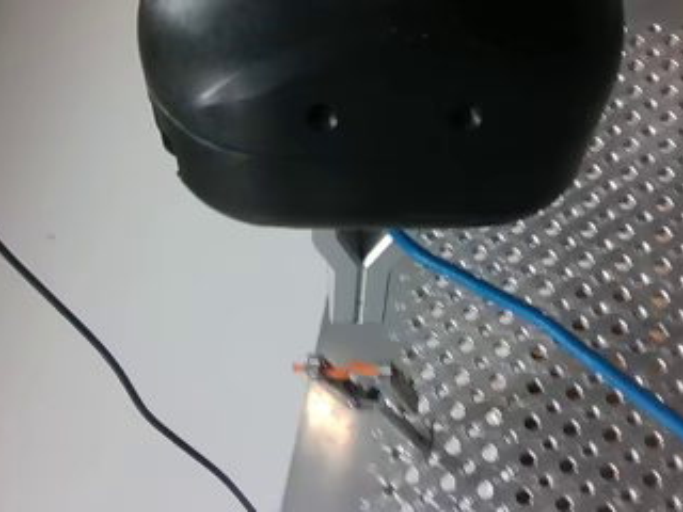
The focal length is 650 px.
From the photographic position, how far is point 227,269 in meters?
0.46

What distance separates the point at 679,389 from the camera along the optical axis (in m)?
0.35

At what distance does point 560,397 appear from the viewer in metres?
0.36

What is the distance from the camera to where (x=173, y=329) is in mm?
453

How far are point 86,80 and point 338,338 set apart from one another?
0.37 m

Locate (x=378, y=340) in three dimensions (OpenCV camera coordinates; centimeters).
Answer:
(2.3, 5.2, 40.1)

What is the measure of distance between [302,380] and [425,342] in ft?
0.27

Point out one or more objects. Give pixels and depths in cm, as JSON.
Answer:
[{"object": "orange clip", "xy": [338, 374], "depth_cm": 23.4}]

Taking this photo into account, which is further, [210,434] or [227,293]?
[227,293]

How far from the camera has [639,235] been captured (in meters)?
0.39

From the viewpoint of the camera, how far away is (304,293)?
17.19 inches

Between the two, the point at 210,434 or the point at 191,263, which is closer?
the point at 210,434

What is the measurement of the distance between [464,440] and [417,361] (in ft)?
0.17

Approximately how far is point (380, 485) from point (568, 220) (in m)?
0.19

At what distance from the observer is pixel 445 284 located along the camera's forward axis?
0.41 metres

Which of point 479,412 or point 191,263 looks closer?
point 479,412

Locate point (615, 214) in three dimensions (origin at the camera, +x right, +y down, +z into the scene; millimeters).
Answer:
(163, -25, 396)

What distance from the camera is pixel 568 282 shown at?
38.6cm
